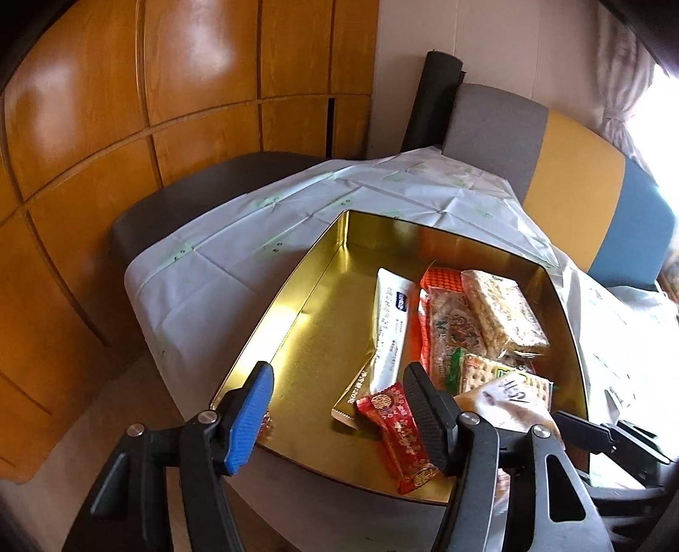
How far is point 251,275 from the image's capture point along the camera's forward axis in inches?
11.54

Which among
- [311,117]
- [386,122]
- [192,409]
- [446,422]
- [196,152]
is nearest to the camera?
[446,422]

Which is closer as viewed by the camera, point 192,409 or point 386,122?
point 192,409

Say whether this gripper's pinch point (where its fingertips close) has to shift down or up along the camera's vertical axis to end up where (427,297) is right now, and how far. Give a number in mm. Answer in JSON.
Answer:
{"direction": "up", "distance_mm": 33}

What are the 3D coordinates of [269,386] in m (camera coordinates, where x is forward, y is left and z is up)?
(0.107, 0.029, -0.039)

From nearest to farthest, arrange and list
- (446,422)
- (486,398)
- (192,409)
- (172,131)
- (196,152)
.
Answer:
(446,422) → (486,398) → (192,409) → (172,131) → (196,152)

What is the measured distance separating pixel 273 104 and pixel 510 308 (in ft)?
3.03

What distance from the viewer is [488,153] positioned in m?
0.75

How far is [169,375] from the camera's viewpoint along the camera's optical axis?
20.3 cm

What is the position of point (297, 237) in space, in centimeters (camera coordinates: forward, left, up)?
(35.1, 5.5, 8.0)

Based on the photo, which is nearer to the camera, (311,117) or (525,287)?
(525,287)

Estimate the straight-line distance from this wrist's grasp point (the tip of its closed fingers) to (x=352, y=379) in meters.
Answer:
0.08

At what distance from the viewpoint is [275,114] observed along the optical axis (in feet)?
2.42

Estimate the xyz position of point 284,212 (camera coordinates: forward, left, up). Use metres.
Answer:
(0.401, 0.086, 0.136)

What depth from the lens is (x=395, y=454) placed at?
14.7 cm

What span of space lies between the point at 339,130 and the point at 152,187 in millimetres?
876

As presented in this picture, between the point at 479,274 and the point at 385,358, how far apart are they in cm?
14.0

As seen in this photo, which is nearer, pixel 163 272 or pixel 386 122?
pixel 163 272

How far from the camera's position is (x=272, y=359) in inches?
8.49

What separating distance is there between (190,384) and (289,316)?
0.369ft

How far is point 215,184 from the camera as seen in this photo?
521mm

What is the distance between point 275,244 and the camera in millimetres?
339

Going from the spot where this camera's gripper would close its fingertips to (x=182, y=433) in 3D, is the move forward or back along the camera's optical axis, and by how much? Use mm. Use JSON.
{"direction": "back", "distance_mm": 69}

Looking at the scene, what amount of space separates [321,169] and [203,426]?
0.58 meters

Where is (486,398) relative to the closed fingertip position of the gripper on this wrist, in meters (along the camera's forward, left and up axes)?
(0.001, -0.092, -0.027)

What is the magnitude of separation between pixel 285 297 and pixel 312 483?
0.15 m

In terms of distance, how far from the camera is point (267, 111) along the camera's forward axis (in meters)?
0.70
